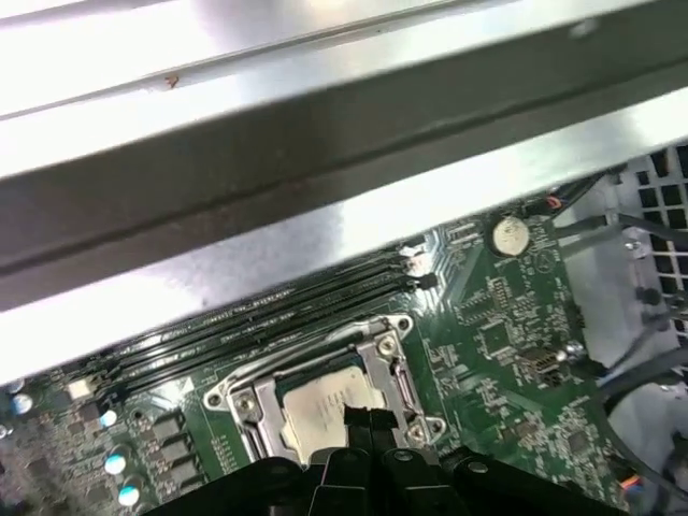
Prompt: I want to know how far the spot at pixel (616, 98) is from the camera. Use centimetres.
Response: Approximately 5 centimetres.

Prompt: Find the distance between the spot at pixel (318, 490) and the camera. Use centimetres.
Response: 9 centimetres or so.

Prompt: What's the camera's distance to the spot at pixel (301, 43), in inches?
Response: 9 inches.

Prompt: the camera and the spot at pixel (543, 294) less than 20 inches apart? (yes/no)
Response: yes

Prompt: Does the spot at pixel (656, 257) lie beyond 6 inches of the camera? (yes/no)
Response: yes

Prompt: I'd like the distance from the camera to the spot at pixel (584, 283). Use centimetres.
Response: Close to 25 centimetres.

